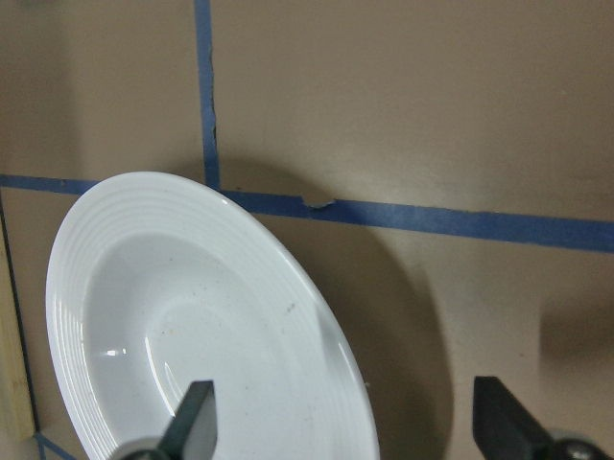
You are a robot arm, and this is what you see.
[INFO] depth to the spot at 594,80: 13.3 centimetres
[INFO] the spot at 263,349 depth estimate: 21.9 centimetres
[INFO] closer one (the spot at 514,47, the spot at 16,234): The spot at 514,47
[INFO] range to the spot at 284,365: 21.3 centimetres
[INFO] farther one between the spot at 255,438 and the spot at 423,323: The spot at 255,438
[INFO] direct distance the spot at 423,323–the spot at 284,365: 7.3 centimetres
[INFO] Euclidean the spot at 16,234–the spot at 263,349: 25.1 centimetres
